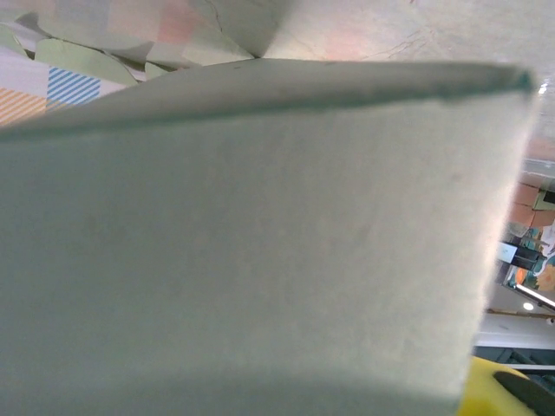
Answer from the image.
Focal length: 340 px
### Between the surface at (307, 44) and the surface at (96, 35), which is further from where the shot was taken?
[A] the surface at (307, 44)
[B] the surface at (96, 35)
[B] the surface at (96, 35)

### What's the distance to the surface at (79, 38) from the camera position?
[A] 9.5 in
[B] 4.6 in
[A] 9.5 in

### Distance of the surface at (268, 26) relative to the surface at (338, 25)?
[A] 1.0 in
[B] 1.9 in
[A] 1.0 in

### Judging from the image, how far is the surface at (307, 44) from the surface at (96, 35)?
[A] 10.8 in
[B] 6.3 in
[B] 6.3 in

